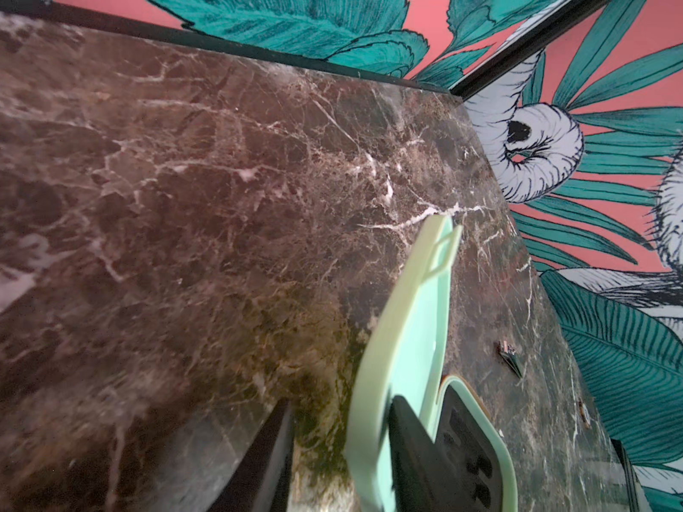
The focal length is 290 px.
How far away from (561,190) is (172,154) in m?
0.619

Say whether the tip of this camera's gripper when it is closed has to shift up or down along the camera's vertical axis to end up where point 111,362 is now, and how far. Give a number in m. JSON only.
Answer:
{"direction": "up", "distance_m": 0.017}

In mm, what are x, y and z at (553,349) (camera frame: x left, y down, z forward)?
(-331, 136, 453)

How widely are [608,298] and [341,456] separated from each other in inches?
24.55

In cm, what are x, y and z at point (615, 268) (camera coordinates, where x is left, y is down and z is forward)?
(-48.1, 2.0, 50.8)

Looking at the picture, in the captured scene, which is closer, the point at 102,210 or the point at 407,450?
the point at 407,450

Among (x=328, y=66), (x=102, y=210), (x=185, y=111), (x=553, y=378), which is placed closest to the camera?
(x=102, y=210)

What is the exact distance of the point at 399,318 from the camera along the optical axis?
0.274 feet

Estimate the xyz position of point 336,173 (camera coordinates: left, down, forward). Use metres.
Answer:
(0.004, -0.054, 0.197)

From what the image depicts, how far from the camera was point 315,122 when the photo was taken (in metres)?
0.197

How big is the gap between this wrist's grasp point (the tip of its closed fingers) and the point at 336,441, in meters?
0.054

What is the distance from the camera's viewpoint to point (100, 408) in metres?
0.086

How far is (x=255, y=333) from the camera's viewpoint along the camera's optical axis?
125 mm

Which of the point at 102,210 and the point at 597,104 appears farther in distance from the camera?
the point at 597,104

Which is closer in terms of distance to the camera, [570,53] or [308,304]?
[308,304]

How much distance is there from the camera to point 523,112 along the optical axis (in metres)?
0.517

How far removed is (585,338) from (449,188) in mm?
476

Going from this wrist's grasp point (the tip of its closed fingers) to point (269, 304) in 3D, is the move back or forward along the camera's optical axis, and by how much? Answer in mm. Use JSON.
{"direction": "forward", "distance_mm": 37}

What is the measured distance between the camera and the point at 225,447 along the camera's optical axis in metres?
0.106

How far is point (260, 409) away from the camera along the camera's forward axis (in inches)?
4.64

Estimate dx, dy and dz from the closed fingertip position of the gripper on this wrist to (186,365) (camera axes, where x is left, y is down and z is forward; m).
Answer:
(0.055, -0.011, 0.008)

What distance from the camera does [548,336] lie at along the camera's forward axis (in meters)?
0.450

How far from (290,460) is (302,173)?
5.32 inches

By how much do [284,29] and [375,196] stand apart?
0.133 m

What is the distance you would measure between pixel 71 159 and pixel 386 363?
12.1 cm

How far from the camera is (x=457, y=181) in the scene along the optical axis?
0.365 meters

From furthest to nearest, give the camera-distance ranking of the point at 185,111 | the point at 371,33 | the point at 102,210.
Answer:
1. the point at 371,33
2. the point at 185,111
3. the point at 102,210
